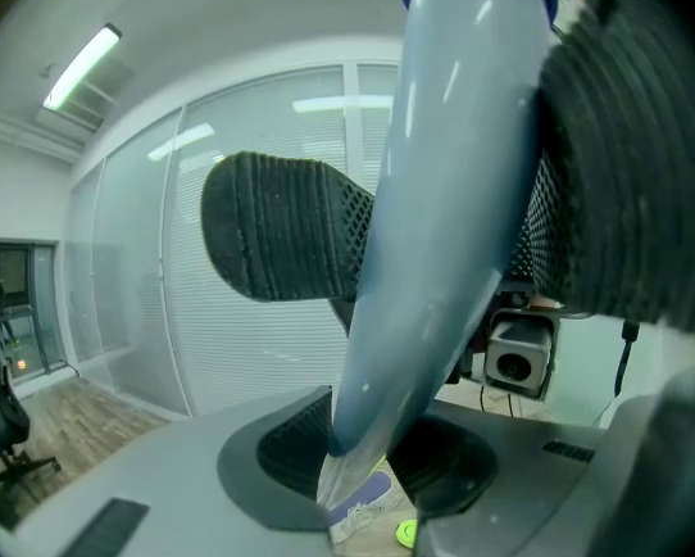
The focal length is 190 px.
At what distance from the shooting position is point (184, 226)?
1.030 meters

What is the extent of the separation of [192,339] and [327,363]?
0.904m

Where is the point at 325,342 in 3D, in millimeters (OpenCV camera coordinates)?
(-120, 338, 994)

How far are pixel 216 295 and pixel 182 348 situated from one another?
498 mm

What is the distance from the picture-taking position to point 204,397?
3.399 feet

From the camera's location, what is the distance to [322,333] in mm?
994

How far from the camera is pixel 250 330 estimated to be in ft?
3.336

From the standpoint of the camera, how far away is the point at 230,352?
1.023m

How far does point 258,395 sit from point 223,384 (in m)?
0.256

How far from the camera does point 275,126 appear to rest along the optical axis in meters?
1.004

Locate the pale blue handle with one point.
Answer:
(449, 195)

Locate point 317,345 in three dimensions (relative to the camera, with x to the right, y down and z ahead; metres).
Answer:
(-0.163, 0.361, 0.996)

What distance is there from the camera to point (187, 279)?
1.031 metres

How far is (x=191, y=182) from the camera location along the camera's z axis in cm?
102.9

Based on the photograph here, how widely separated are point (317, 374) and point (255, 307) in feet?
1.665
